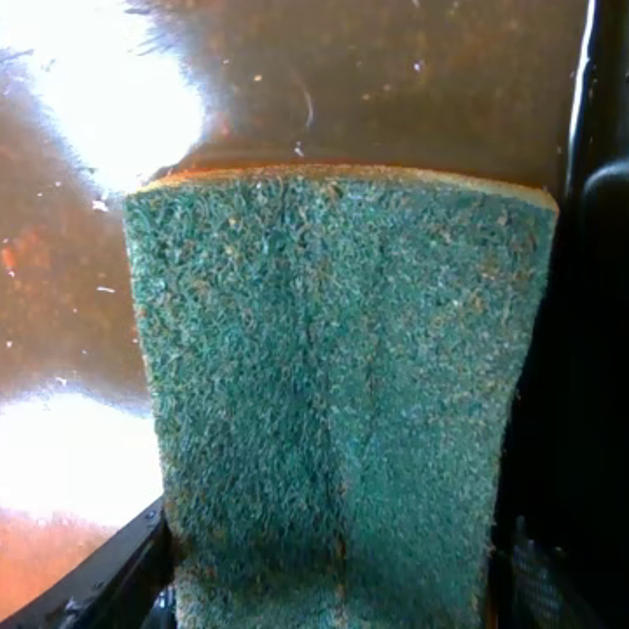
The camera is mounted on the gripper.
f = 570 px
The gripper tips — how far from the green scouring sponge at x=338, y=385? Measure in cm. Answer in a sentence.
The gap between the jaw tips and the green scouring sponge at x=338, y=385 is about 2.9 cm.
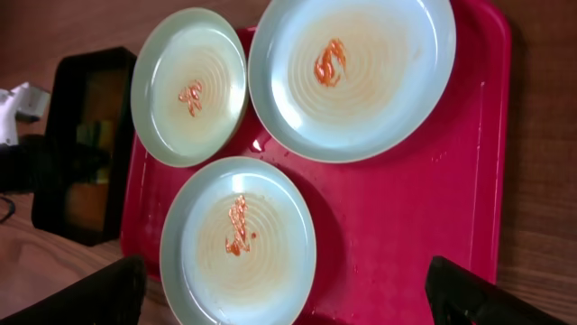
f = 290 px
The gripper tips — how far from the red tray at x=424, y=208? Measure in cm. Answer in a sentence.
The gap between the jaw tips and the red tray at x=424, y=208 is about 18.4 cm.
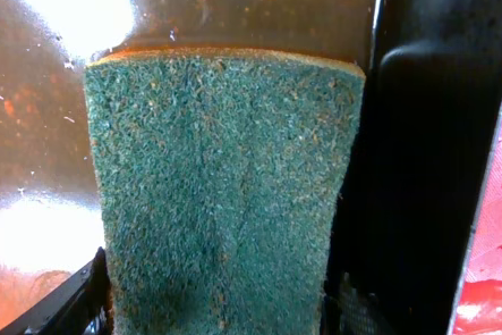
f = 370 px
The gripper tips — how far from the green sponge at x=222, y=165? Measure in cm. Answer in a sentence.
The gap between the jaw tips and the green sponge at x=222, y=165 is about 3.3 cm.
